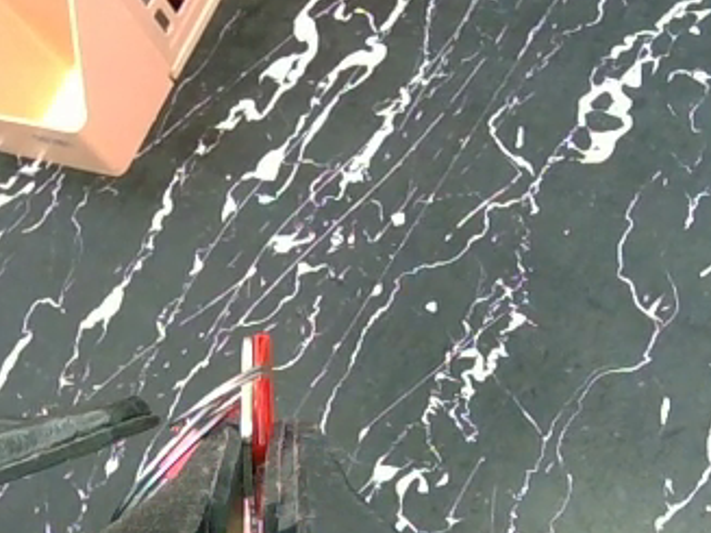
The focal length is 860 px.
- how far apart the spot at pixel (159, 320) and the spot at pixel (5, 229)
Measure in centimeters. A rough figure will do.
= 13
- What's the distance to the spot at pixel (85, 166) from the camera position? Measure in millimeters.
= 473
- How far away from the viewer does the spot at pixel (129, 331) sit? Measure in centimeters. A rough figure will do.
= 42
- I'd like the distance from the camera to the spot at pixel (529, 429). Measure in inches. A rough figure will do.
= 13
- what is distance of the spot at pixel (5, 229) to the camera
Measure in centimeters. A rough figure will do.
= 48
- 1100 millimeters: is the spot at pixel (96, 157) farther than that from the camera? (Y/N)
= N
